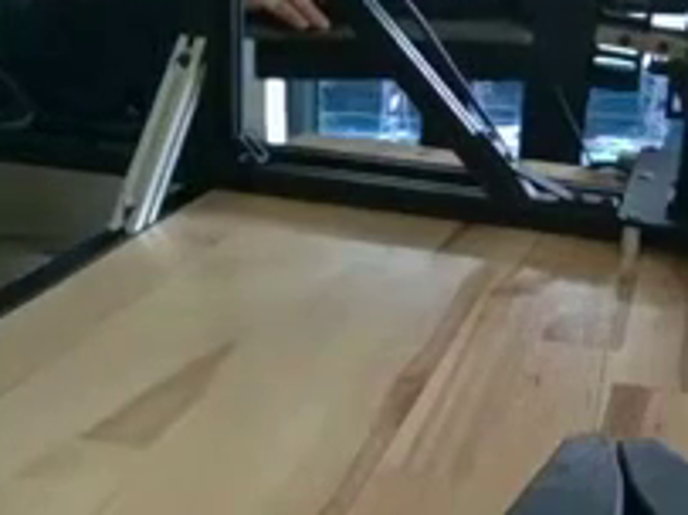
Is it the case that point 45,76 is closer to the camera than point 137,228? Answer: nope
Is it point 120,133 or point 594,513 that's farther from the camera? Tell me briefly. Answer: Probably point 120,133.
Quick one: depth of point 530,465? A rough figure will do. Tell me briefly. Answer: Estimated at 47 cm.
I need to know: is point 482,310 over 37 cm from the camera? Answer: yep
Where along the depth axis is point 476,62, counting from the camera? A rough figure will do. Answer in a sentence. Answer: It's roughly 123 cm from the lens.
